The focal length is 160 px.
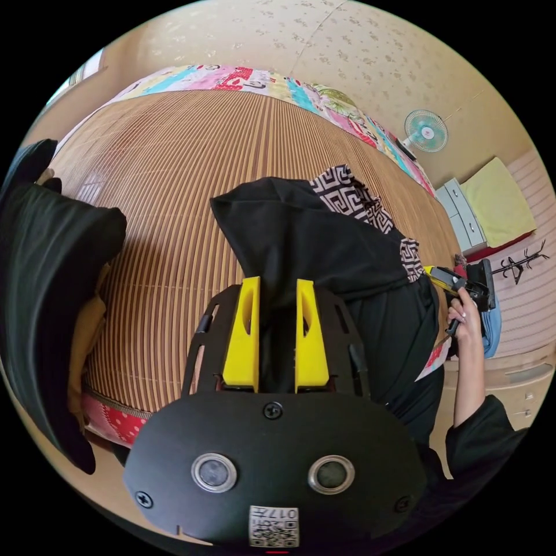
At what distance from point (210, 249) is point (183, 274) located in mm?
53

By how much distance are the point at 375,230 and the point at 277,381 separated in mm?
393

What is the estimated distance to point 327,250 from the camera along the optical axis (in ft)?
0.915

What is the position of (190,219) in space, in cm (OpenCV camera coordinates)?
(-13.8, -10.0, 22.0)

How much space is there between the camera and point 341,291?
0.875ft

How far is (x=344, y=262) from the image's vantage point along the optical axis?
285 mm

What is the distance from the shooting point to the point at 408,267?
1.266 ft

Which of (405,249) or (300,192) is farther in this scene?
(405,249)

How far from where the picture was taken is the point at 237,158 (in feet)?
0.915

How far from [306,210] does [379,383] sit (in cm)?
38.8

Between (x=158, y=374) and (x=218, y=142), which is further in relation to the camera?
(x=218, y=142)

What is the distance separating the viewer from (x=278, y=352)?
21.4 centimetres

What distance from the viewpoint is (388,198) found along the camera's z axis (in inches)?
19.37

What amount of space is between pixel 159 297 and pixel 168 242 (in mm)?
81

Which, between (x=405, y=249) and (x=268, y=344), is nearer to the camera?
(x=268, y=344)

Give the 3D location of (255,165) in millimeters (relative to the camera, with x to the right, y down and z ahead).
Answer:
(-52, -249, 290)

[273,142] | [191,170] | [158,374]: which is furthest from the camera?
[273,142]

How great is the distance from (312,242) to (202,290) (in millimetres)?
190

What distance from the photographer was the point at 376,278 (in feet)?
0.966

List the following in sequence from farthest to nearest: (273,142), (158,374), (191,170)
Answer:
1. (273,142)
2. (191,170)
3. (158,374)

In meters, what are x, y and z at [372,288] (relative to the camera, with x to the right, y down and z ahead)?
(0.183, 0.010, 0.292)

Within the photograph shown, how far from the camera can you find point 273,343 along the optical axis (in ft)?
0.704

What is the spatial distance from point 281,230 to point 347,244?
0.138 m
